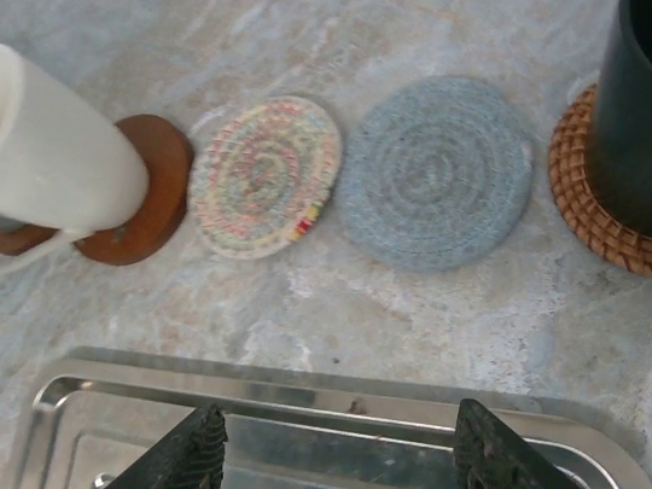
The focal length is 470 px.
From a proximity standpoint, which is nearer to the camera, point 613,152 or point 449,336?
point 613,152

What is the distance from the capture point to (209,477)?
9.2 centimetres

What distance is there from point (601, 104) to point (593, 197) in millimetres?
57

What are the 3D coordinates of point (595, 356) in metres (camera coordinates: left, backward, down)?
(-0.116, -0.200, 0.048)

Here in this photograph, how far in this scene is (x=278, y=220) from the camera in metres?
0.27

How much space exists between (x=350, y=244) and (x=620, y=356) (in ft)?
0.45

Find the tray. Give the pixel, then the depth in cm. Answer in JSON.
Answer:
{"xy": [336, 386], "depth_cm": 24.0}

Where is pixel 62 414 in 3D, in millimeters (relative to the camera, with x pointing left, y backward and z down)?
(171, -302, 110)

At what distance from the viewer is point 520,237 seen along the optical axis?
0.742 ft

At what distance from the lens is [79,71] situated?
0.40m

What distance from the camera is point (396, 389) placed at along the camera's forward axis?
228 millimetres

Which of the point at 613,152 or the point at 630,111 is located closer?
the point at 630,111

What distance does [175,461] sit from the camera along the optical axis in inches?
2.87

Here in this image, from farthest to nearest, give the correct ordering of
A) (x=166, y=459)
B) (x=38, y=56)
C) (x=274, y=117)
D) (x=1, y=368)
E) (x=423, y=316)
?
(x=38, y=56), (x=1, y=368), (x=274, y=117), (x=423, y=316), (x=166, y=459)

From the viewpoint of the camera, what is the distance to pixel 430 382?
0.22 meters

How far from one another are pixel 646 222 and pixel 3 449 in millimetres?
399

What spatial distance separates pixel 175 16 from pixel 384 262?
0.900 ft

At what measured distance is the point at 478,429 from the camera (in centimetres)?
8.5
